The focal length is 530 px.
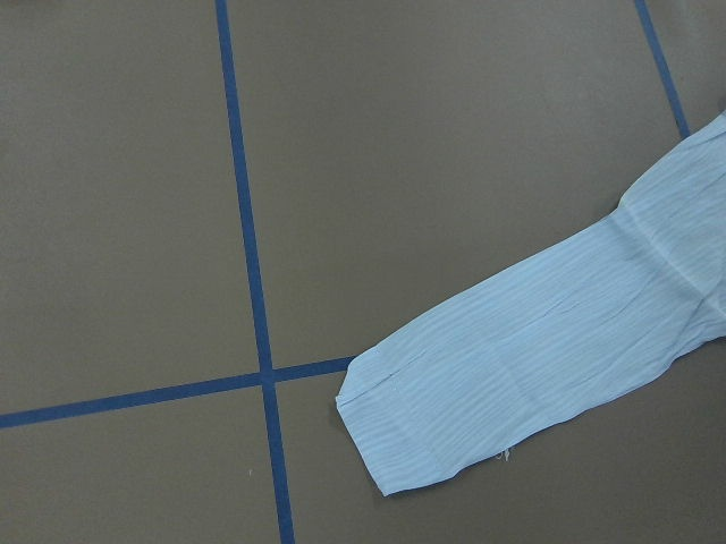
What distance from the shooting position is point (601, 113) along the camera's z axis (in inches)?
18.95

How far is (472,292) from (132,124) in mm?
323

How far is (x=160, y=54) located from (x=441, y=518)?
454 millimetres

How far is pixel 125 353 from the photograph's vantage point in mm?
408

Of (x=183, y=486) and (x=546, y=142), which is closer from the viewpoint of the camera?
(x=183, y=486)

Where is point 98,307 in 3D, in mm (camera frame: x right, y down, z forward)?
(-209, 26, 415)

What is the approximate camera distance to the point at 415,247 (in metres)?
0.441

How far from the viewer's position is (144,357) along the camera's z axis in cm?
40.8

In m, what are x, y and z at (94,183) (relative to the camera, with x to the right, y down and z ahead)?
(-0.224, -0.077, 0.439)

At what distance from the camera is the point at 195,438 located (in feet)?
1.299

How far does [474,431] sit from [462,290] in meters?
0.111

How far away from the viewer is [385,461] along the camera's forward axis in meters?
0.397

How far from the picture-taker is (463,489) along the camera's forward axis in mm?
398

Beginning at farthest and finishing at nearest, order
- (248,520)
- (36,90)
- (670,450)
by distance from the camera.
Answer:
(36,90) → (670,450) → (248,520)

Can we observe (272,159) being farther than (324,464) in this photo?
Yes

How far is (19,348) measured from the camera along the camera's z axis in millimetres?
404

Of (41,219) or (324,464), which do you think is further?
(41,219)

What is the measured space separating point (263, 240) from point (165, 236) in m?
0.080

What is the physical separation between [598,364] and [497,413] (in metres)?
0.093

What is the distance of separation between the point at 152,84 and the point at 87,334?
22.3 centimetres

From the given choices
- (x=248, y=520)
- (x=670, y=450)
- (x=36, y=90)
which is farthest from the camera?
(x=36, y=90)

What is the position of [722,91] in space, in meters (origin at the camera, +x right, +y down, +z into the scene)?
(0.338, -0.174, 0.494)

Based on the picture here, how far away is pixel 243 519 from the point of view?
1.261ft
